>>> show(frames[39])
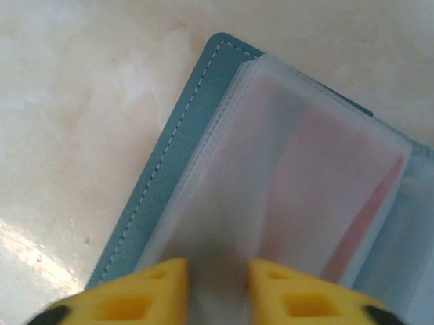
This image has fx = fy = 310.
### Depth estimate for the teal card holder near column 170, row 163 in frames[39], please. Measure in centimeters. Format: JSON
{"answer_cm": 9.8}

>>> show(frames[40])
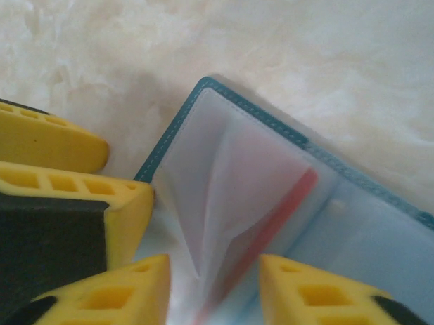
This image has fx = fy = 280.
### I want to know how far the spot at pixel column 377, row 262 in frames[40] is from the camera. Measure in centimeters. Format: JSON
{"answer_cm": 8.6}

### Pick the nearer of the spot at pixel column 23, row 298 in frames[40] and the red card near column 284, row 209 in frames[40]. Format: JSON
{"answer": "spot at pixel column 23, row 298 in frames[40]"}

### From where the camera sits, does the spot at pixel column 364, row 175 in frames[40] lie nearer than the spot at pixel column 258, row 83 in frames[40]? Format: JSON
{"answer": true}

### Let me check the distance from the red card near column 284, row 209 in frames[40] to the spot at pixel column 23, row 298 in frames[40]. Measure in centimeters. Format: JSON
{"answer_cm": 8.4}

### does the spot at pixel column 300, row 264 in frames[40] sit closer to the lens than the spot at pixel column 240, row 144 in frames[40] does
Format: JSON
{"answer": true}

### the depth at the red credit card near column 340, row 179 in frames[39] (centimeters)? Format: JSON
{"answer_cm": 9.7}

